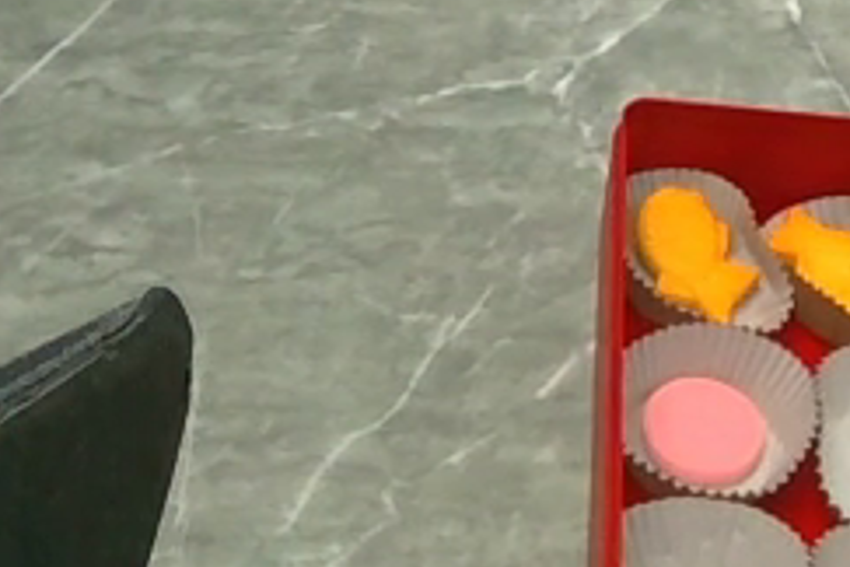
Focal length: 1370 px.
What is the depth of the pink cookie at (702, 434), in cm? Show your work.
True size: about 4.2 cm
Opposite edges: (645, 434), (764, 434)
Apparent size = 764 - 645 = 119 px
Depth = focal length * true size / apparent size = 1370 * 4.2 / 119 = 48.4 cm
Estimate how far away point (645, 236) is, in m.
0.542
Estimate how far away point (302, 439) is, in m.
0.475
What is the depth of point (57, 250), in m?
0.525
